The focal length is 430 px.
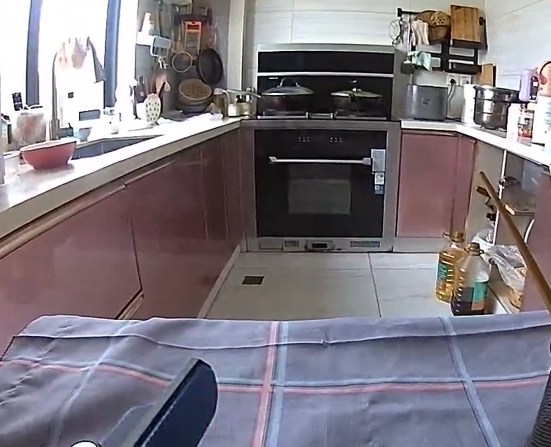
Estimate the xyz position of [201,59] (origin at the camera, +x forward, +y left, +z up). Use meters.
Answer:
(2.706, 0.540, 1.076)

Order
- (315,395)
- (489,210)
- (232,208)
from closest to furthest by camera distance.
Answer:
(315,395) < (489,210) < (232,208)

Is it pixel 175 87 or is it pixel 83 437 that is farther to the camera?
pixel 175 87

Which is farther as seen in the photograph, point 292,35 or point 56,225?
point 292,35

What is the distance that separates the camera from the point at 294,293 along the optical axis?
2.075m

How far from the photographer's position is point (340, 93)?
2419 mm

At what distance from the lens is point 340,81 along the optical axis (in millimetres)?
2573

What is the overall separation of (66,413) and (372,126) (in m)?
2.217

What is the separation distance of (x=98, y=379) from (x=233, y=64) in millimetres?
2713

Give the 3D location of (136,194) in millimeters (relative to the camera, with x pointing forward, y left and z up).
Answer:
(1170, 398, 81)

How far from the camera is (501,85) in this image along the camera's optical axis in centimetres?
225.1

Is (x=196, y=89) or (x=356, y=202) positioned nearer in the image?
(x=356, y=202)

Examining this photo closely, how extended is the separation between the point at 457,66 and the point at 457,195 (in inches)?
38.00

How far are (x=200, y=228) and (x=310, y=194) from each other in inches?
33.10

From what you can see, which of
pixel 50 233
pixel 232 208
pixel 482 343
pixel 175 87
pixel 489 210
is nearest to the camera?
pixel 482 343

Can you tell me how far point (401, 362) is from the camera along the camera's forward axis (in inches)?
13.85

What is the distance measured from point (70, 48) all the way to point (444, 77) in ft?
7.531

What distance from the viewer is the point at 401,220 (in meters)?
2.435

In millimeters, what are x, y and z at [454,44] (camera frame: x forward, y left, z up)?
(2531, -1137, 1228)

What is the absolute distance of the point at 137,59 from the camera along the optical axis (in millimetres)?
2178

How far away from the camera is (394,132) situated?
89.53 inches

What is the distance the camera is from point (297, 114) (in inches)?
95.93

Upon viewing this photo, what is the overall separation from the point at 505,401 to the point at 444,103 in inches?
92.70
